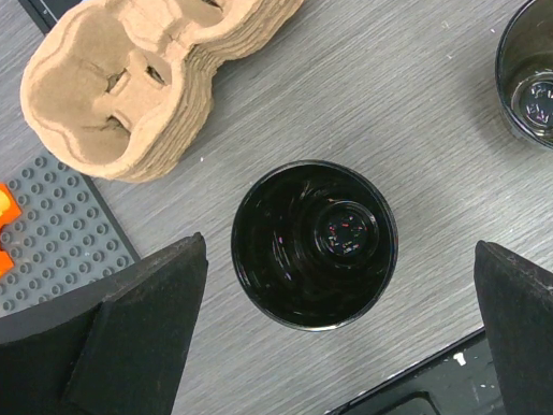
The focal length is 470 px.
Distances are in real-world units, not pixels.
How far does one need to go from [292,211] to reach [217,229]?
9.6 cm

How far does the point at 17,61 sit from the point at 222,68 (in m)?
0.19

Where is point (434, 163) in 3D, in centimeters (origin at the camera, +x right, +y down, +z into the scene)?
(11.3, -3.1, 31.9)

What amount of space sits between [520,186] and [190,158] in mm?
250

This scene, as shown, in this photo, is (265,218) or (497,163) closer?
(265,218)

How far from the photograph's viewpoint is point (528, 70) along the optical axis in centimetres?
28.9

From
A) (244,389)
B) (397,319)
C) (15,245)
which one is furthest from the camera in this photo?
(15,245)

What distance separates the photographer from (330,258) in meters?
0.33

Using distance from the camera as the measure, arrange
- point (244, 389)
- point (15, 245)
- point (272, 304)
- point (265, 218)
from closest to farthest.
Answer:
1. point (272, 304)
2. point (265, 218)
3. point (244, 389)
4. point (15, 245)

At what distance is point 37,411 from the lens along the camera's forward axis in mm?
76

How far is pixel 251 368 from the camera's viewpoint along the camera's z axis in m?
0.37

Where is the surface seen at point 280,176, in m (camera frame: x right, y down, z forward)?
(0.003, -0.016, 0.249)

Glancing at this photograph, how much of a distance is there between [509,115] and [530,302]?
6.01 inches

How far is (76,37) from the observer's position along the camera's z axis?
32.1 cm

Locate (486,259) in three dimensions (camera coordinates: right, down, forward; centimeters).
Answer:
(6.3, 1.6, 13.2)

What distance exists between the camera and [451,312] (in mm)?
316

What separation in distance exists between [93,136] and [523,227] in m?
0.30

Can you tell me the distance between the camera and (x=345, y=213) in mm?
327

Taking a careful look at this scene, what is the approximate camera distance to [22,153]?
1.429 feet

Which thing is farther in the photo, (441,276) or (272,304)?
(441,276)

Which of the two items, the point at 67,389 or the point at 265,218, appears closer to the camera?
the point at 67,389

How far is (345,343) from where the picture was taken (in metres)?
0.34

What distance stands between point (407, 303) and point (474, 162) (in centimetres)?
11.1
